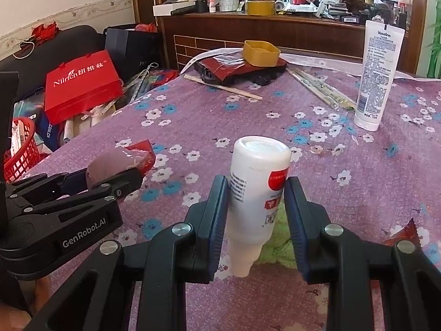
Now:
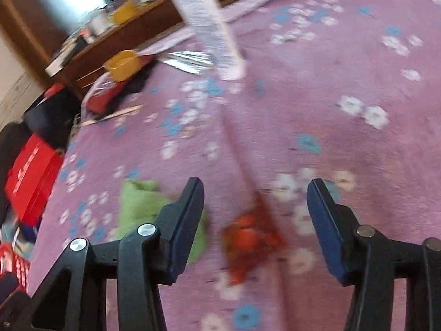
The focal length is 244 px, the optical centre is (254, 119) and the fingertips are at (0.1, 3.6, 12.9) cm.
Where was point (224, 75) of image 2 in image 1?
[359, 120]
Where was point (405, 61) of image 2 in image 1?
out of view
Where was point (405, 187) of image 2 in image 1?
out of view
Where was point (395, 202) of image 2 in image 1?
out of view
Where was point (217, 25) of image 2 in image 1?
[385, 79]
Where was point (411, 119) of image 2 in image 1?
out of view
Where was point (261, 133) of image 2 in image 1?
[388, 187]
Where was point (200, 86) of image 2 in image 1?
[332, 117]
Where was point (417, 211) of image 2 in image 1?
out of view
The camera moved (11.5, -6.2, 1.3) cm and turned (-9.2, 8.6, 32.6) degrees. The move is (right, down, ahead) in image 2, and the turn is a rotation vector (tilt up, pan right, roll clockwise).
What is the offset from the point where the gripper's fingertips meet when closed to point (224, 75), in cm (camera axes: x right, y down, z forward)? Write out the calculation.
Same point in image 1: (359, 120)
Lens distortion: too large to triangulate
Depth ≈ 34.6 cm
Right of the camera ≈ -4.3 cm
Down from the camera ≈ -6.5 cm
Offset = (right, down, depth) - fingertips = (-4.3, -6.5, 34.6) - (0.1, 3.6, 12.9) = (-4.4, -10.1, 21.7) cm
Between the fingers? no
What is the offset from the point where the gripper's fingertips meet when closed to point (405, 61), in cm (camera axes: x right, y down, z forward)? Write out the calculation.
Same point in image 1: out of view, so can't triangulate
Depth ≈ 24.3 cm
Right of the camera ≈ 17.9 cm
Down from the camera ≈ -7.0 cm
Offset = (right, down, depth) - fingertips = (17.9, -7.0, 24.3) - (0.1, 3.6, 12.9) = (17.8, -10.6, 11.4) cm
Between the fingers? no
